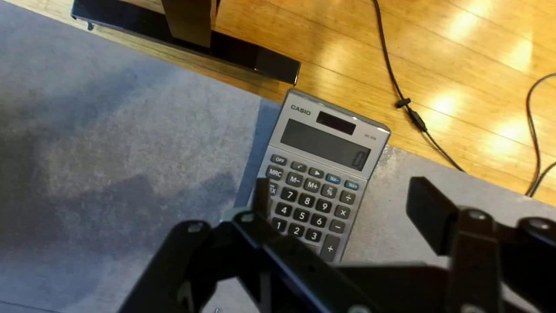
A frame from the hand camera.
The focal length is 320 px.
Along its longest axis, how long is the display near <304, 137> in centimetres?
8.2 centimeters
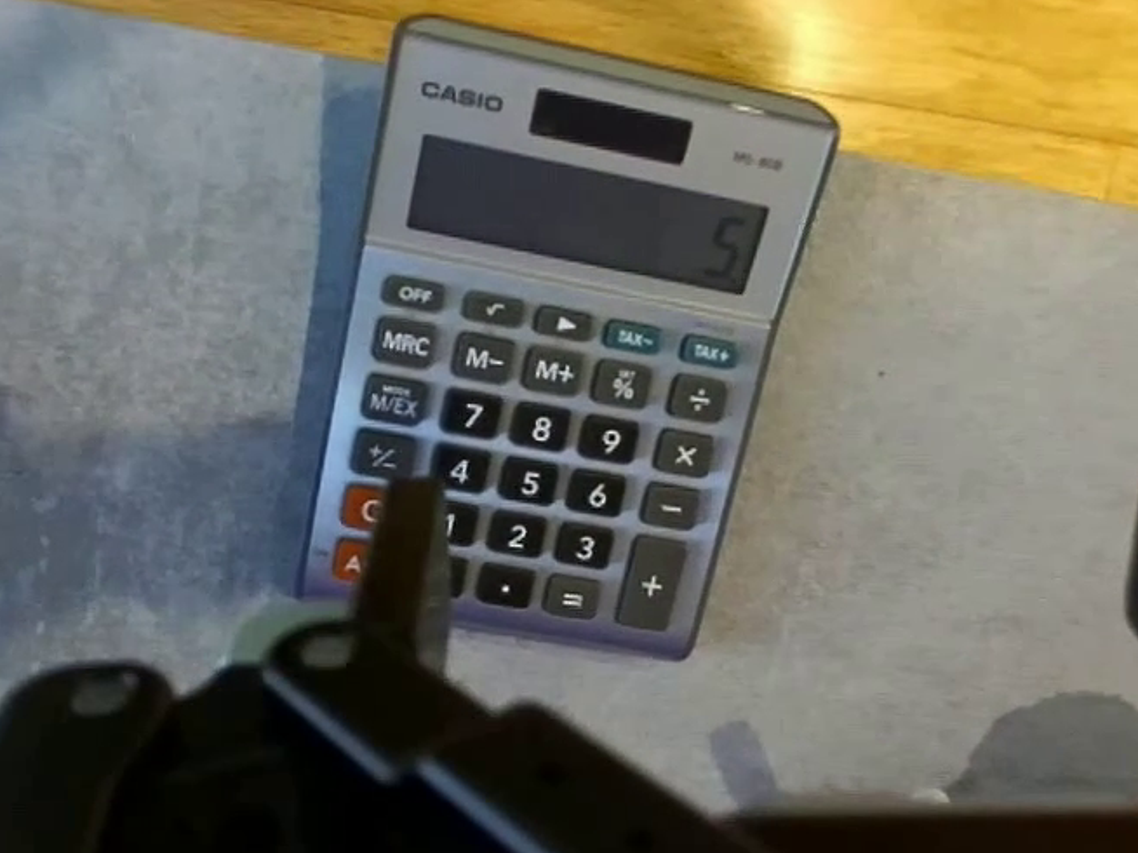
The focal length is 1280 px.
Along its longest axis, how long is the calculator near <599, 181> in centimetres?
14.4 centimeters
